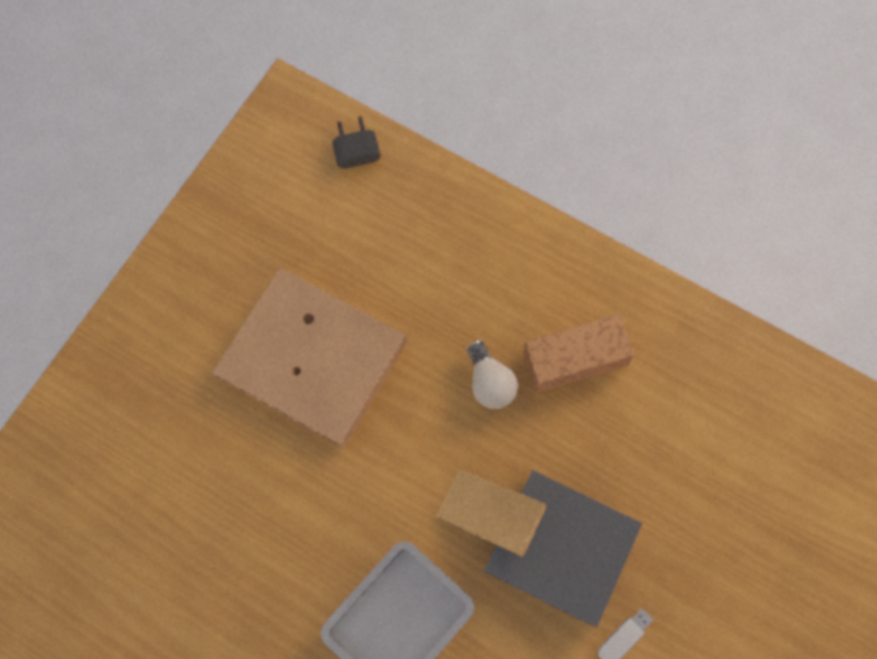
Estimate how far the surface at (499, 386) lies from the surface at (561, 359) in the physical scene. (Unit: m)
Roughly 0.05 meters.

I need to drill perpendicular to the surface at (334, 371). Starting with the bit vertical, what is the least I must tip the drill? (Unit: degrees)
Roughly 0 degrees.

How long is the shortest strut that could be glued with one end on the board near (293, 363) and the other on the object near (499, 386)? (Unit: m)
Roughly 0.05 meters.

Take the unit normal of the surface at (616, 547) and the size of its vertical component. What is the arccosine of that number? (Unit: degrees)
Roughly 0 degrees.

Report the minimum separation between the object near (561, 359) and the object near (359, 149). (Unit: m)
Roughly 0.21 meters.

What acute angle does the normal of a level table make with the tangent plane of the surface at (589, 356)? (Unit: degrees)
Roughly 89 degrees.

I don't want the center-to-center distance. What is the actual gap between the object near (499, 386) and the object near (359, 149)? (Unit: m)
Roughly 0.19 meters.

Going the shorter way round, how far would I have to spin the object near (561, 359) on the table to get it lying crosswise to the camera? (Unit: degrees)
Roughly 16 degrees.

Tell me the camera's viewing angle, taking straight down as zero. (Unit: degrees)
Roughly 18 degrees.

